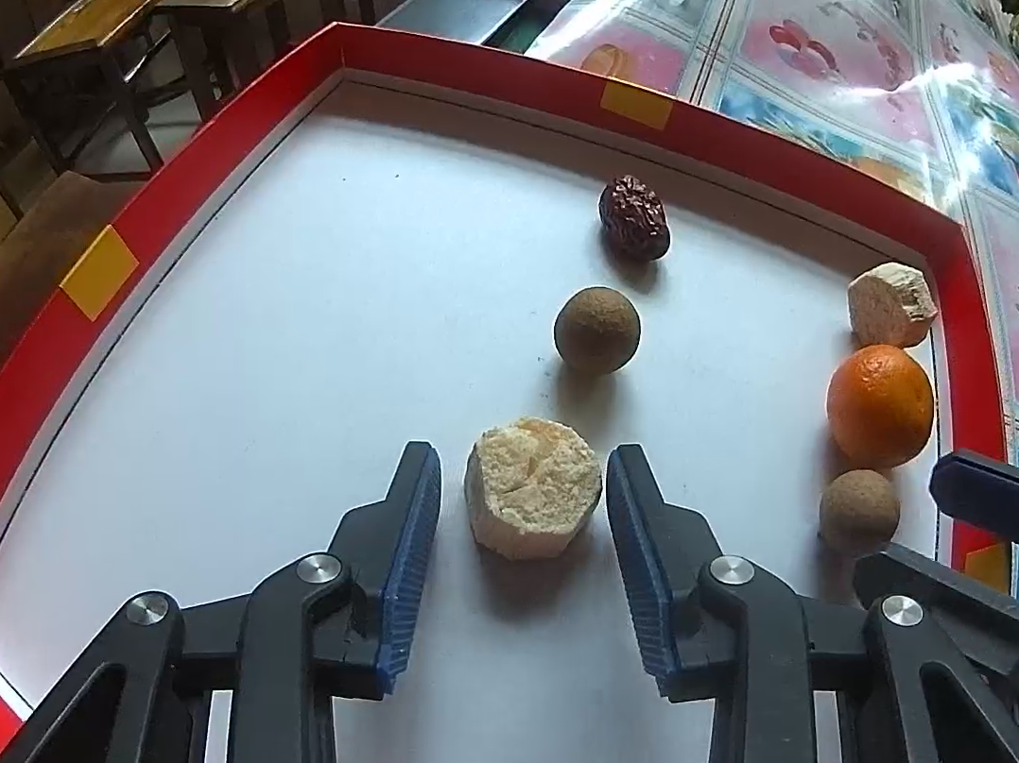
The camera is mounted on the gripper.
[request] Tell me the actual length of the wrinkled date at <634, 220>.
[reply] 27 millimetres
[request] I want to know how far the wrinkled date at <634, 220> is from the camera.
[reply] 168 millimetres
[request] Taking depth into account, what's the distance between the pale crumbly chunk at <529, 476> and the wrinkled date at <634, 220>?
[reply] 87 millimetres
